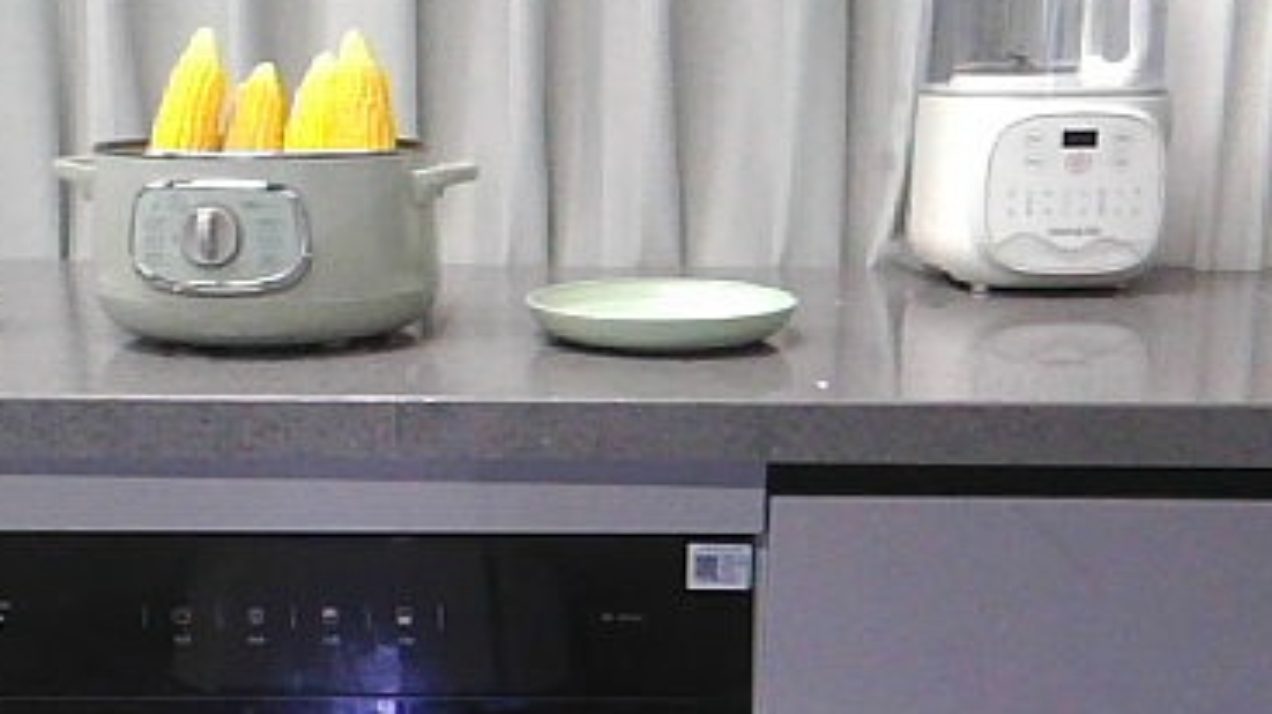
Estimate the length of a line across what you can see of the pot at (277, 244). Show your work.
Actual size: about 22.8 cm
Edges: (95, 244), (434, 244)
Size in pixels = 434 - 95 = 339 px
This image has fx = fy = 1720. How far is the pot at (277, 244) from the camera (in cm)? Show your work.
Depth = focal length * actual size / size in pixels = 1720 * 22.8 / 339 = 115.7 cm
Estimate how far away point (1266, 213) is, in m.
1.616
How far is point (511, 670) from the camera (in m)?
1.090
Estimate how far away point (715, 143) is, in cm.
162.8
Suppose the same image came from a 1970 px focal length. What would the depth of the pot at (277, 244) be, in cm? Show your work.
Depth = focal length * actual size / size in pixels = 1970 * 22.8 / 339 = 132.5 cm
